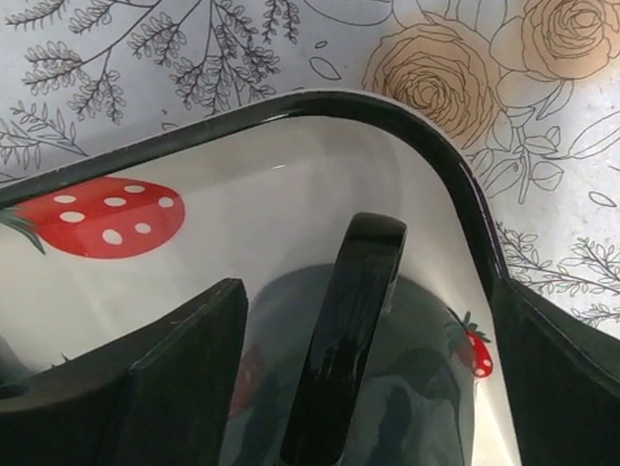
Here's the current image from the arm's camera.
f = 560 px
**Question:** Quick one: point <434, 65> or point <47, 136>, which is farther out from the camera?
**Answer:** point <47, 136>

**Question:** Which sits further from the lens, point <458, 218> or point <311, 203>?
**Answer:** point <311, 203>

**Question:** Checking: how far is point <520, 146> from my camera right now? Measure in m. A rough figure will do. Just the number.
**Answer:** 0.15

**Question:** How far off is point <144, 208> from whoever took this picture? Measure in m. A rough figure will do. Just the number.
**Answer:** 0.20

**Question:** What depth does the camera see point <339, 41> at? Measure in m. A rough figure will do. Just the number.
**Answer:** 0.15

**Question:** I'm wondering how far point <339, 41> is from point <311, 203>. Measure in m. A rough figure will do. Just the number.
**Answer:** 0.05

